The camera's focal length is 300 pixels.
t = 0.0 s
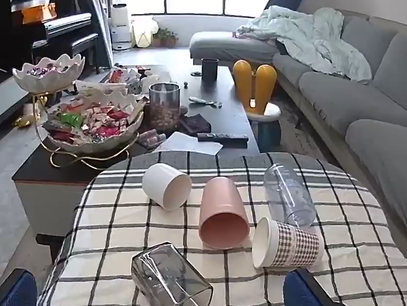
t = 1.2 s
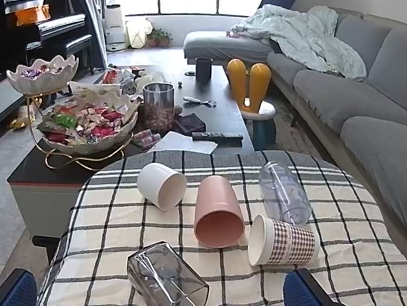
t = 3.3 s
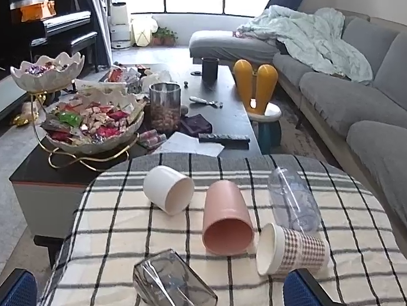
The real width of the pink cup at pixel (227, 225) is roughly seven centimetres.
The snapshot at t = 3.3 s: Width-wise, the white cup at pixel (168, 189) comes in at nine centimetres.
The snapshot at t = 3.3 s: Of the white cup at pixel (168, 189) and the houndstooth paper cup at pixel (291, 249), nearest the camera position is the houndstooth paper cup.
